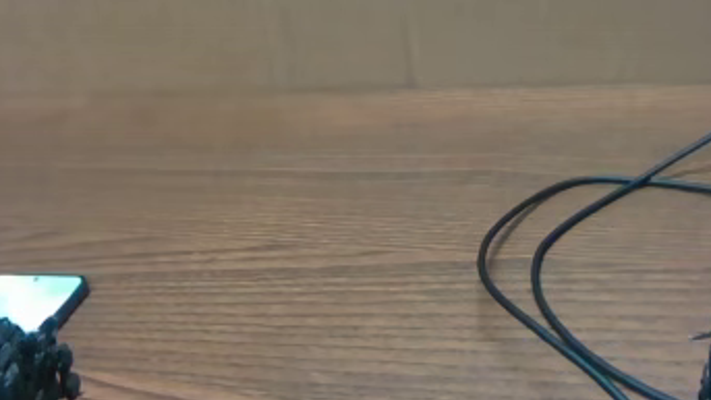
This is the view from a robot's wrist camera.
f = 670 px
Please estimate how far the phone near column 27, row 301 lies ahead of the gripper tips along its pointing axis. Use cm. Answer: about 25.6 cm
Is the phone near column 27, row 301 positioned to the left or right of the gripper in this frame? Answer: left
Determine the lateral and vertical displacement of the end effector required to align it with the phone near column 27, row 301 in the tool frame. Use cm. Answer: 22.3 cm to the left / 20.6 cm down
